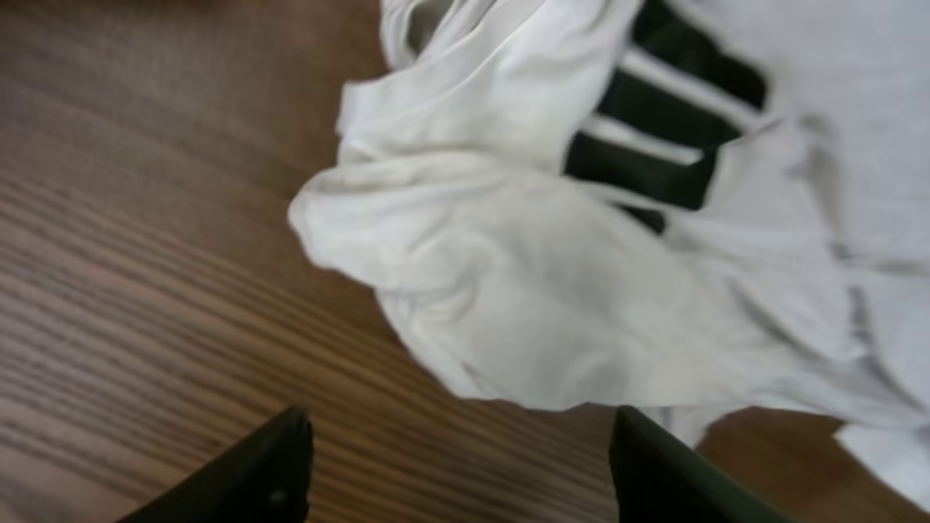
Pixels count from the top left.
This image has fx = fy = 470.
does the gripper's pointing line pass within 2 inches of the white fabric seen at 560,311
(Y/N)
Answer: N
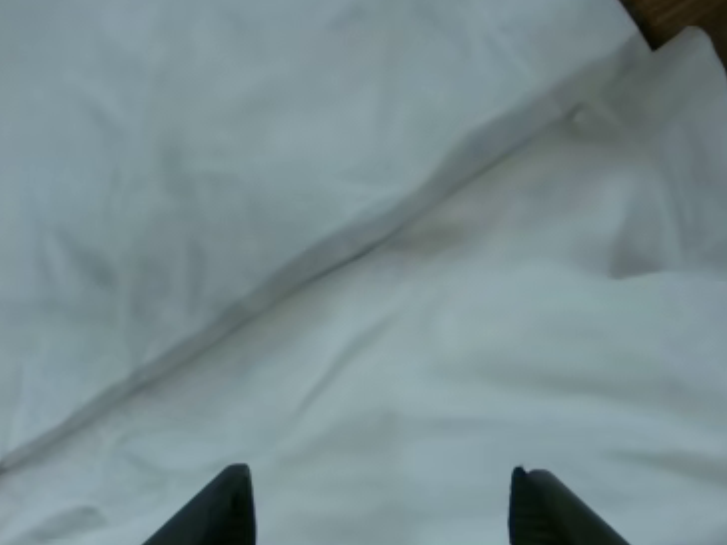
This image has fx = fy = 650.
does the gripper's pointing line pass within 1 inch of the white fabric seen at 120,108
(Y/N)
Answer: N
